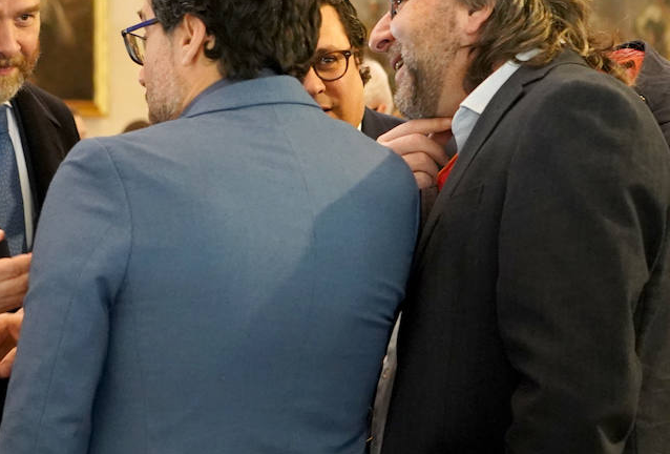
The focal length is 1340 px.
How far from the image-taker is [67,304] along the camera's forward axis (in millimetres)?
2136

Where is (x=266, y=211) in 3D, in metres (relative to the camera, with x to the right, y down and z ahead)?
(-0.11, -0.03, 2.24)

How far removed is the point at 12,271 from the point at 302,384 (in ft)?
2.15

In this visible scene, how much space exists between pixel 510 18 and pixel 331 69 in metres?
1.14

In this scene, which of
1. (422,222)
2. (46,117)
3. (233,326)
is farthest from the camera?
(46,117)

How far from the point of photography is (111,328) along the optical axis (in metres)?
2.21

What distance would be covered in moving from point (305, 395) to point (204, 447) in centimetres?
19

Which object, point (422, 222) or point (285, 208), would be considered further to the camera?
point (422, 222)

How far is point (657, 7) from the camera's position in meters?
12.3

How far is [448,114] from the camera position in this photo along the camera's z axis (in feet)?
9.14

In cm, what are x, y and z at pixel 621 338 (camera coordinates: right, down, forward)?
(46, 18, 226)

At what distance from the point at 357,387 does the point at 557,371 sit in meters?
0.34

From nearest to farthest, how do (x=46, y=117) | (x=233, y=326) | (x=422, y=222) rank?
(x=233, y=326), (x=422, y=222), (x=46, y=117)

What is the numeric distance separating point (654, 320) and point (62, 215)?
3.44 ft

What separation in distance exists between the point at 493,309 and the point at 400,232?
207mm

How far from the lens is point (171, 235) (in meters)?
2.17

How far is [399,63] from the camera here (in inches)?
111

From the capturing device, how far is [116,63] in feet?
30.3

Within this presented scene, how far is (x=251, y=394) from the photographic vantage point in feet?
7.26

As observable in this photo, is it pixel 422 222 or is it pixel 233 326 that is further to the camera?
pixel 422 222

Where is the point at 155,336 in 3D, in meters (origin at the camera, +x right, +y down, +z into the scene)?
(-0.29, 0.18, 2.18)

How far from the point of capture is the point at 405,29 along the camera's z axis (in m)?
2.73

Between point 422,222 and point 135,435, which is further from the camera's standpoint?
point 422,222
